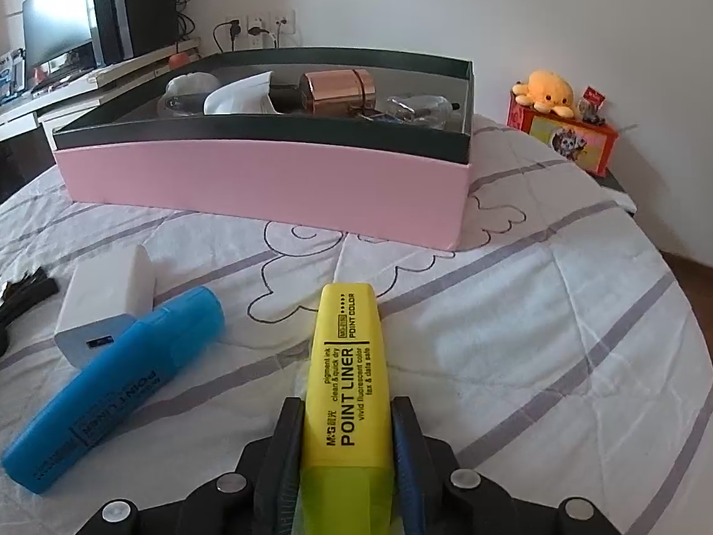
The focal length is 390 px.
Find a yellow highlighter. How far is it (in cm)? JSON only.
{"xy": [349, 381], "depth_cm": 11.0}
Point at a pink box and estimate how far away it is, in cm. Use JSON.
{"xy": [258, 181], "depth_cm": 18.3}
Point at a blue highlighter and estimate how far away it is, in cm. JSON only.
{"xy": [121, 381], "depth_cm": 11.2}
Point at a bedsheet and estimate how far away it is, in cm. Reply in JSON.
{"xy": [539, 324], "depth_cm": 14.3}
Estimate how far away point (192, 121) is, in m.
0.168
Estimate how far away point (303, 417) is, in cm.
10.3
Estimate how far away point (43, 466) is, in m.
0.089
